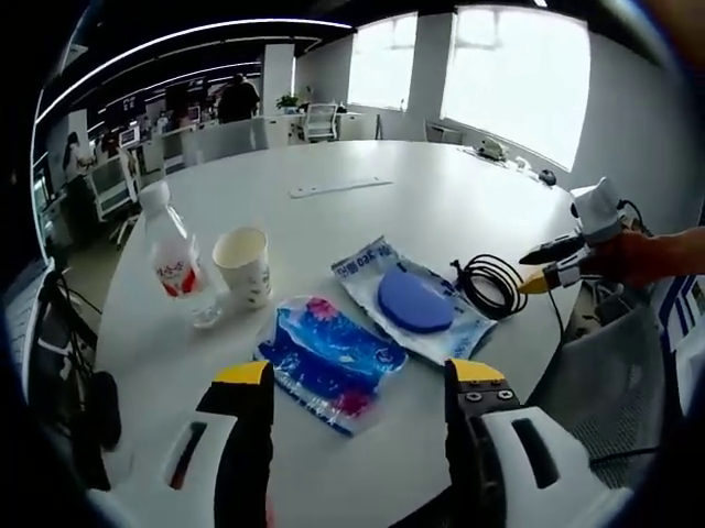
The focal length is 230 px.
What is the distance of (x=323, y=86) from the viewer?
14.284 ft

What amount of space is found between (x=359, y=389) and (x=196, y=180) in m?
0.81

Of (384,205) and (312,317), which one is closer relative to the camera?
(312,317)

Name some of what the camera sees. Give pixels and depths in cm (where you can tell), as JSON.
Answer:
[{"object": "coiled black cable", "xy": [492, 285]}, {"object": "paper cup", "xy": [243, 264]}, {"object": "round white table", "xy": [441, 198], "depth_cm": 58.7}, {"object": "round blue disc", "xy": [414, 299], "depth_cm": 29.0}, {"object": "blue patterned pouch", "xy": [328, 361], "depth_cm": 20.1}, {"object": "water bottle", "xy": [172, 259]}]

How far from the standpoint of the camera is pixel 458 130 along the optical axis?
2.31 meters

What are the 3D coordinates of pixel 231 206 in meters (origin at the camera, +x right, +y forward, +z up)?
(-0.298, 0.474, 0.131)

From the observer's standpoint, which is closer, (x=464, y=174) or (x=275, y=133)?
(x=464, y=174)

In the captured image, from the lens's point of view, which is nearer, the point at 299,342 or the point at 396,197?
the point at 299,342

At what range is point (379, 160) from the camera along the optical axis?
832mm

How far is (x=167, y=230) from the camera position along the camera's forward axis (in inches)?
6.26

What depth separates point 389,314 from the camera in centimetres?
27.2

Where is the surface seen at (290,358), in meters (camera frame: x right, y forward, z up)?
(-0.070, 0.212, -0.096)

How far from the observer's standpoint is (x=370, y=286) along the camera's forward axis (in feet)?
1.01

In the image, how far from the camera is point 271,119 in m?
2.52

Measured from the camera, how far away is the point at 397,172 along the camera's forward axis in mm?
728

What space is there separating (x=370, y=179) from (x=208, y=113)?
322.7 centimetres

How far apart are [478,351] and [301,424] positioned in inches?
8.43

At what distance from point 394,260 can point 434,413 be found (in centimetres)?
22.3
